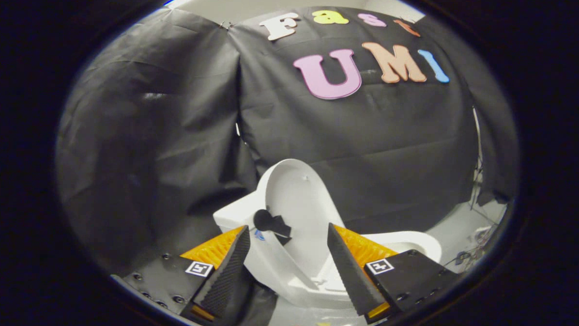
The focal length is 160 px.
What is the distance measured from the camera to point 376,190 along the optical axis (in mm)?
650

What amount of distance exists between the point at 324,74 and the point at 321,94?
4.57 inches

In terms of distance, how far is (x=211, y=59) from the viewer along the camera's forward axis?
561mm

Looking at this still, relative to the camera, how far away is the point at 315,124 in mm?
673

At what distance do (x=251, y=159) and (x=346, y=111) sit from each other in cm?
48.8

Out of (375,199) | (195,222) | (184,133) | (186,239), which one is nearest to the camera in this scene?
(186,239)

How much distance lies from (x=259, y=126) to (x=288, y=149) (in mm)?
187

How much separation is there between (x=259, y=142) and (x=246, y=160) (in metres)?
0.13

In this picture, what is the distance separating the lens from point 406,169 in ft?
1.95

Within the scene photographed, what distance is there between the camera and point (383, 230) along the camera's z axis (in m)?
0.67

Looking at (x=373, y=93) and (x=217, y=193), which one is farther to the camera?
(x=373, y=93)

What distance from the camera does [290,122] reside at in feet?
2.29

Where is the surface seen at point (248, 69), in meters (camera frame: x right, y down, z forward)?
(-0.219, -0.563, 0.681)

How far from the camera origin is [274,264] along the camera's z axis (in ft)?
1.01

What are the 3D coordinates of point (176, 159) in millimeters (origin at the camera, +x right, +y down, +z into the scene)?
(-377, -16, 433)

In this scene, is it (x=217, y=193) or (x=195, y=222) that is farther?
(x=217, y=193)

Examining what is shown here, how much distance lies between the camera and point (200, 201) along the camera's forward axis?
17.69 inches

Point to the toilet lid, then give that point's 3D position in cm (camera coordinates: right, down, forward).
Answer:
(295, 199), at (1.6, 12.0, 44.2)
